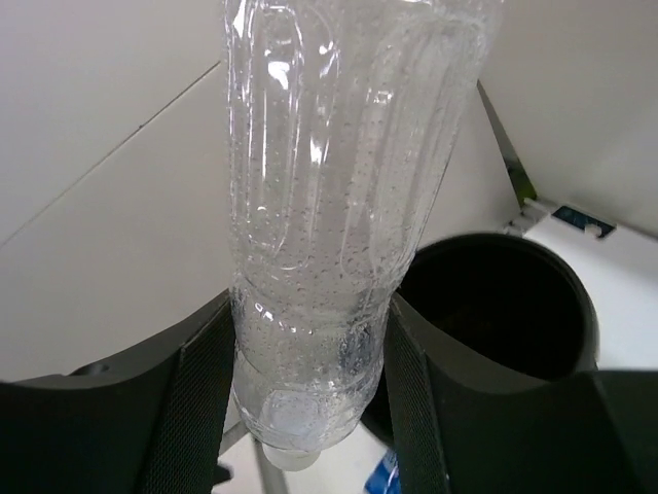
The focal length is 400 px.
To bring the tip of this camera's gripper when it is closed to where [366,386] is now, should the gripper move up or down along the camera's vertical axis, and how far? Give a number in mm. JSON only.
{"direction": "down", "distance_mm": 32}

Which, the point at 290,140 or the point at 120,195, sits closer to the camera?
the point at 290,140

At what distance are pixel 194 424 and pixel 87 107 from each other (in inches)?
20.12

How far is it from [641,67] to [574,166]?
0.231 metres

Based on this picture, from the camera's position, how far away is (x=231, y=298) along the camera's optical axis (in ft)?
0.434

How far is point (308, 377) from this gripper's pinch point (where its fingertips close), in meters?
0.029

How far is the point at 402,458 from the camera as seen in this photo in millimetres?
107

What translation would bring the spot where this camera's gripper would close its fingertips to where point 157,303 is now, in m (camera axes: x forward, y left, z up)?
(0.496, 0.270, -0.064)

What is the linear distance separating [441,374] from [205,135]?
0.545m

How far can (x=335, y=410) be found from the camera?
0.473 ft

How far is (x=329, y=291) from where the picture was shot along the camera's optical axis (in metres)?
0.117

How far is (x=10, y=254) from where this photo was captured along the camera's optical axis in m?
0.529

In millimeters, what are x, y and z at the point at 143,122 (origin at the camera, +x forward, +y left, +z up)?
(514, 239, 167)

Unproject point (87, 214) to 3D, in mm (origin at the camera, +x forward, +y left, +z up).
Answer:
(542, 328, 52)

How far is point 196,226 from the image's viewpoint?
609mm

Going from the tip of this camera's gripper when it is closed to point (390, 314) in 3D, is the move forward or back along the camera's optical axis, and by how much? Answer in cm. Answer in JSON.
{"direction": "back", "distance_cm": 2.4}

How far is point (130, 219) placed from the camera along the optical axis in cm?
56.6

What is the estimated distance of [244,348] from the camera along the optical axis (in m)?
0.133

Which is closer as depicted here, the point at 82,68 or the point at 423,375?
the point at 423,375

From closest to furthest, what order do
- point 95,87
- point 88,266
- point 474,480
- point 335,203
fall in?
1. point 474,480
2. point 335,203
3. point 95,87
4. point 88,266

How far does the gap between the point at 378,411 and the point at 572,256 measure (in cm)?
45.8

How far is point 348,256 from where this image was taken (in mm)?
112

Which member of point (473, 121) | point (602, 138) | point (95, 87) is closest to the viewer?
point (95, 87)

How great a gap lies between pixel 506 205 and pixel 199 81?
0.627 m

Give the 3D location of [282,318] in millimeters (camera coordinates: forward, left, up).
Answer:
(121, 14, -20)

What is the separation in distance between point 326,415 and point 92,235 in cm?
53.4

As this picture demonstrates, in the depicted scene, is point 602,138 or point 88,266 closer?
point 602,138
